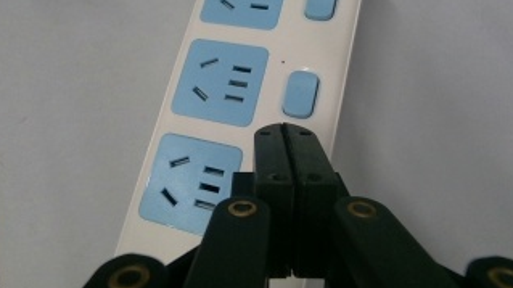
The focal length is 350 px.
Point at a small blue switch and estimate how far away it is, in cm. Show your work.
Position in the image: (304, 81)
Edges: (296, 116), (305, 72)
Span in pixels = √((305 − 296)² + (116 − 72)²) = 45 px
Physical span ≈ 1.8 cm
Depth = focal length × physical span / span in pixels = 350 × 1.8 / 45 = 14.0 cm
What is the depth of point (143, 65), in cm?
18.6
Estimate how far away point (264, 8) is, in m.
0.147
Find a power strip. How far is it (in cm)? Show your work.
Position in the image: (261, 68)
Edges: (170, 77), (334, 130)
Span in pixels = √((334 − 170)² + (130 − 77)²) = 172 px
Physical span ≈ 7.0 cm
Depth = focal length × physical span / span in pixels = 350 × 7.0 / 172 = 14.2 cm
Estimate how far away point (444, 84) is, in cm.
15.4
